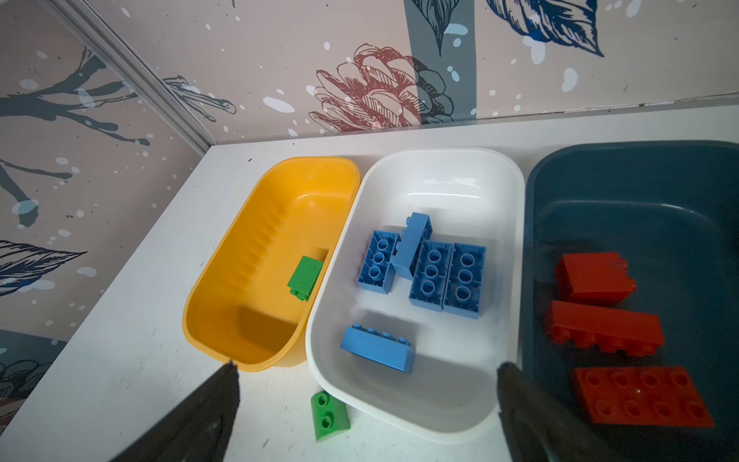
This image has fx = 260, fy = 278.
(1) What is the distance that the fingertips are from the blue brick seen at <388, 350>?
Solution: Close to 14.3 centimeters.
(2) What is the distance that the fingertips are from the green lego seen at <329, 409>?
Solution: Close to 16.7 centimeters.
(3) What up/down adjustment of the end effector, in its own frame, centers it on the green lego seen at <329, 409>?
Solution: In the gripper's own frame, the vertical correction needed to align with the green lego seen at <329, 409> is 14.7 centimeters down.
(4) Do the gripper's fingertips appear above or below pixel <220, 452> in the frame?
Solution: The gripper's fingertips appear above pixel <220, 452> in the frame.
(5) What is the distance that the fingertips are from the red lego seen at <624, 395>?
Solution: Close to 20.2 centimeters.
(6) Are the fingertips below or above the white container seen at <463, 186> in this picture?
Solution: The fingertips appear below the white container seen at <463, 186> in the picture.
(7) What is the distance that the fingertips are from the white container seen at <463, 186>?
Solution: Close to 26.0 centimeters.
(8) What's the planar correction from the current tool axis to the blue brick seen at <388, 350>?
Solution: You'd move 2.0 centimeters to the right and 10.5 centimeters down.
